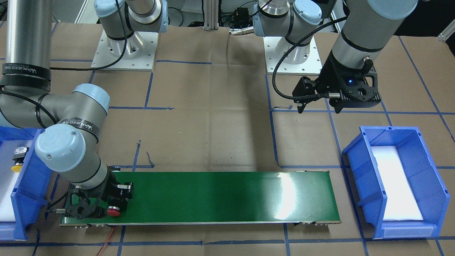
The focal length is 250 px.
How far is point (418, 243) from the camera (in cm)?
76.7
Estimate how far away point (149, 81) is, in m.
1.032
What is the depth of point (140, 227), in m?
0.741
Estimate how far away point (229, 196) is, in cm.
74.2
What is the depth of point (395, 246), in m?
0.755
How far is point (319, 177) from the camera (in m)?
0.780
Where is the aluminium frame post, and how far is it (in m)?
(211, 7), 1.090 m
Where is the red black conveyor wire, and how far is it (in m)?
(113, 228), 0.733 m
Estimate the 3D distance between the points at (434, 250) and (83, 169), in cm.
99.3
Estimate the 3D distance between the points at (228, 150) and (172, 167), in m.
0.203
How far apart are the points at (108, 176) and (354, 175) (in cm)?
76.8
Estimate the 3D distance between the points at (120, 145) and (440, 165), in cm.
115.3
